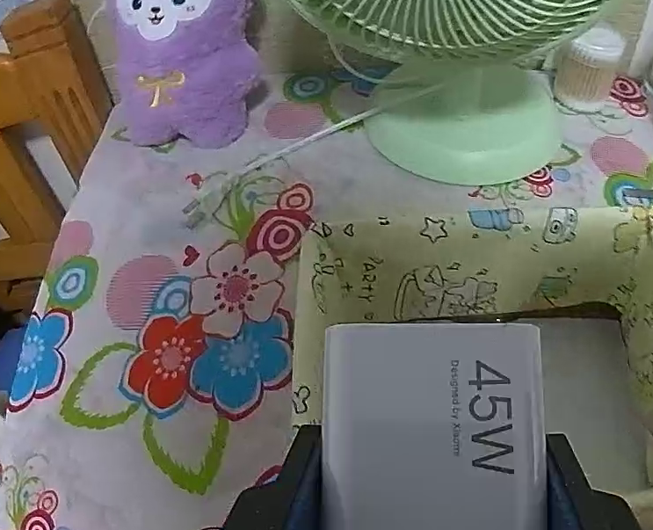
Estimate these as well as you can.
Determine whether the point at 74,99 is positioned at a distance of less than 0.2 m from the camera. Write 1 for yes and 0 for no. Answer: 0
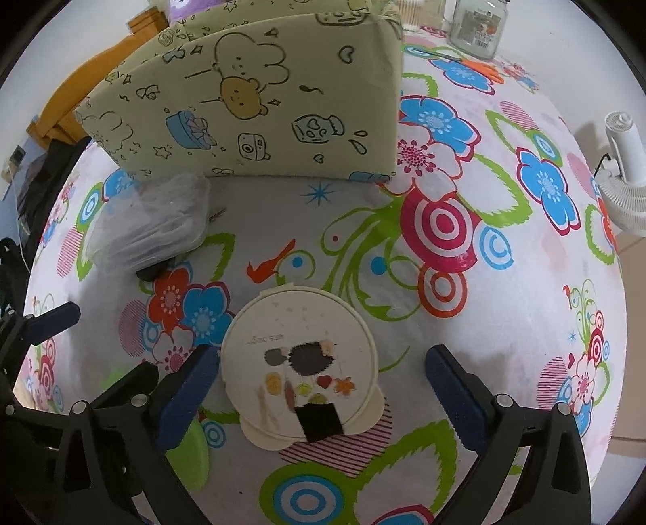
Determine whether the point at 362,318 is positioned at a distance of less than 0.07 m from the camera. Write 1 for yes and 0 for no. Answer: 0
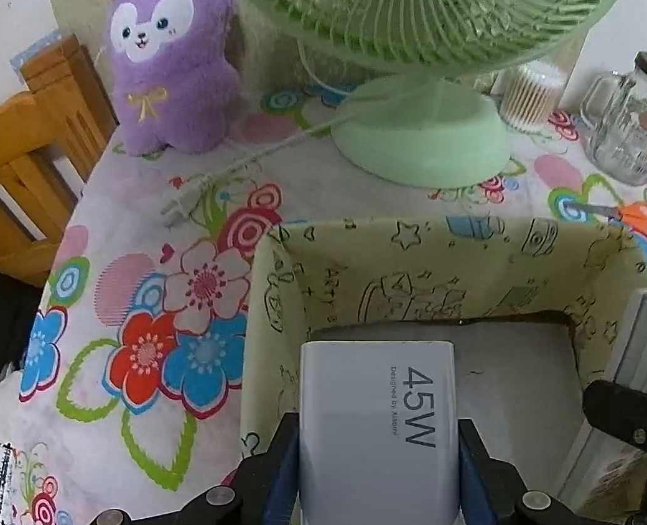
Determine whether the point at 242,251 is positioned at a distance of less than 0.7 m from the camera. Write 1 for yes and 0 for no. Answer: 1
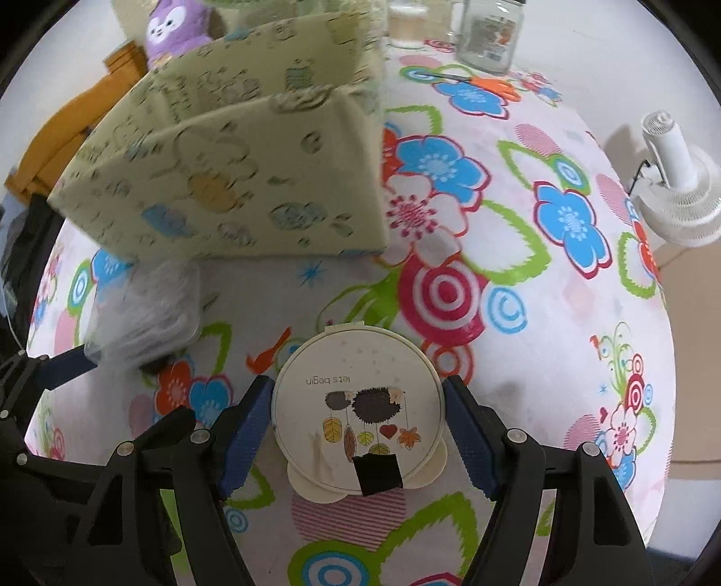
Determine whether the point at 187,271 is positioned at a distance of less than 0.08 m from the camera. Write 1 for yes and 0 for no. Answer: 0
